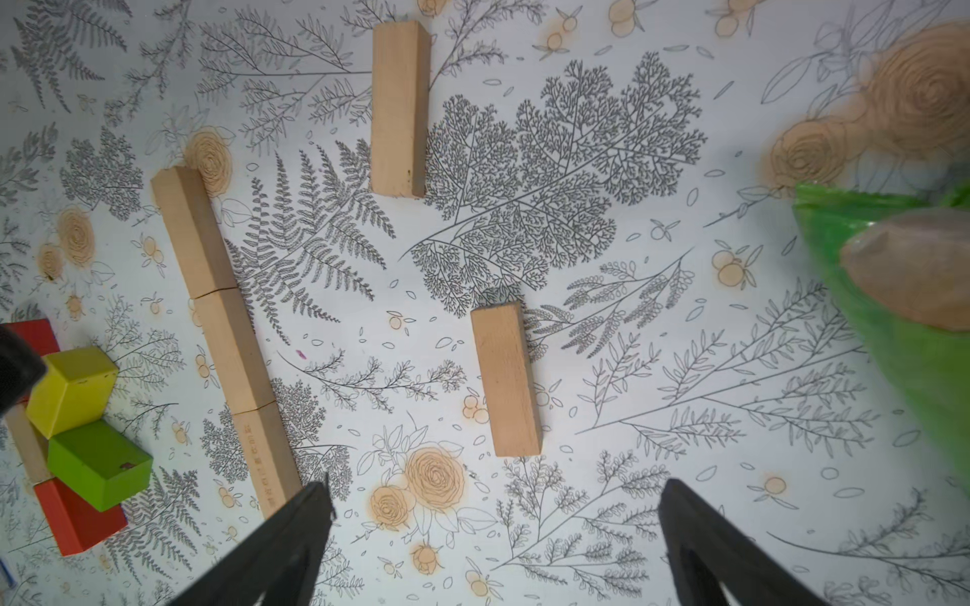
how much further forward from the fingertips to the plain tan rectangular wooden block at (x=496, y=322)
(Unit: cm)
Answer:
Approx. 9.1 centimetres
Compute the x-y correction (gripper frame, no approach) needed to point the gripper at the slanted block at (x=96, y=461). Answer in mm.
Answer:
301 millimetres to the left, 126 millimetres down
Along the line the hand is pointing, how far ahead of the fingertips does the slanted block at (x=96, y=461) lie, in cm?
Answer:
Approx. 11.6 centimetres
